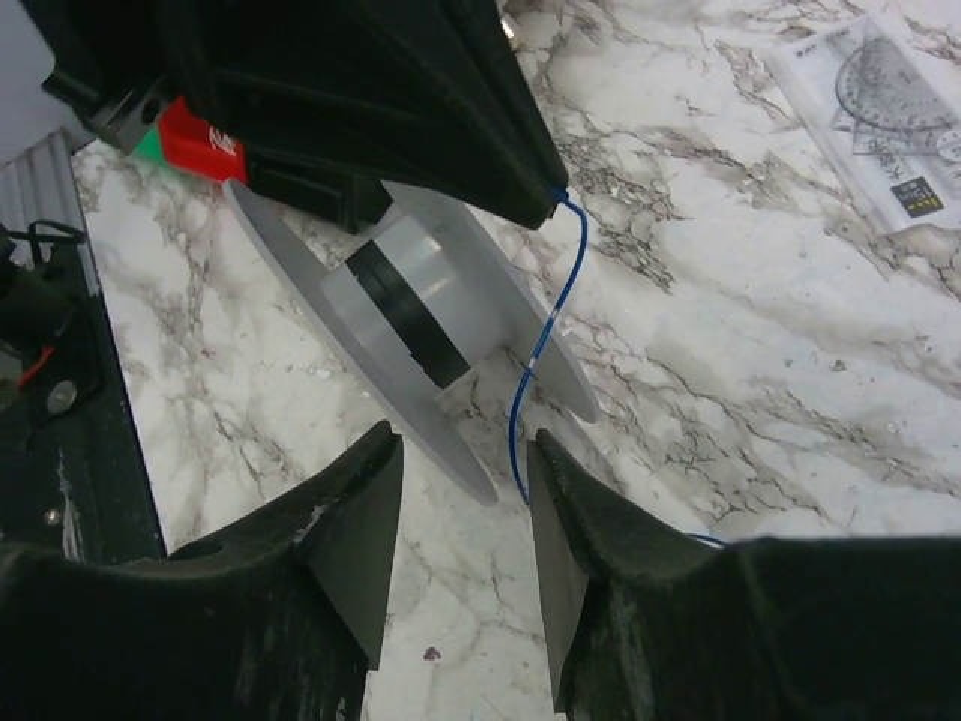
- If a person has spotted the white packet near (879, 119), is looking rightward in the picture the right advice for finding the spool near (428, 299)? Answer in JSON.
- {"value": "no"}
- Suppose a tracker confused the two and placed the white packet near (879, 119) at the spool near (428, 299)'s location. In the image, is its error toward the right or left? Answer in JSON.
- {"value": "left"}
